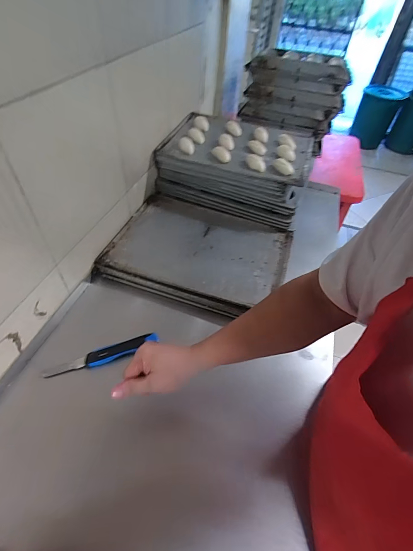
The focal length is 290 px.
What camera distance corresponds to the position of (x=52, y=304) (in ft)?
2.068

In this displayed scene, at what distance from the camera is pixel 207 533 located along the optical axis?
0.455m

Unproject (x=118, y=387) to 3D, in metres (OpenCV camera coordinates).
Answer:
(-0.131, 0.168, 0.428)

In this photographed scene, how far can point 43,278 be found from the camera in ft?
1.930

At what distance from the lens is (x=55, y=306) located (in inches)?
25.12

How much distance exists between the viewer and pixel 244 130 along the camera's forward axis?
986 mm

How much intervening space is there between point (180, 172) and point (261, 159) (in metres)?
0.260

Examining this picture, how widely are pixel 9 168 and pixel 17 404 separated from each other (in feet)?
1.396

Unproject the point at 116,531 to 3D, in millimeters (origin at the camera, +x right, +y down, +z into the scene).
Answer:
(-139, 395, 442)

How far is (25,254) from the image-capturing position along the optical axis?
530mm

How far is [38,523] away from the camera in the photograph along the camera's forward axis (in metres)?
0.435

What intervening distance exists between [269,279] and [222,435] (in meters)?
0.372

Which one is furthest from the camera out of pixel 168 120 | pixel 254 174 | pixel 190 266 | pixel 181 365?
pixel 168 120

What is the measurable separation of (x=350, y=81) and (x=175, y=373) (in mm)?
1382

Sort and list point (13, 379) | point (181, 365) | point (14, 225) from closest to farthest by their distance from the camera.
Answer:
point (181, 365) → point (14, 225) → point (13, 379)

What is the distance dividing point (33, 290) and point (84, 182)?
1.199 feet

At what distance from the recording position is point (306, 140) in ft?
3.300

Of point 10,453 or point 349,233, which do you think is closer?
point 10,453

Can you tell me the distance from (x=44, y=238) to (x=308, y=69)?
125.3 centimetres

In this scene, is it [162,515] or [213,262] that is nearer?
[162,515]

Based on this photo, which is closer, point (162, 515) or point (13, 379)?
point (162, 515)

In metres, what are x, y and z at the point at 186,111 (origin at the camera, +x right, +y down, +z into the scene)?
(-0.082, -0.676, 1.185)

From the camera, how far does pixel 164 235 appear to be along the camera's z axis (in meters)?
0.828
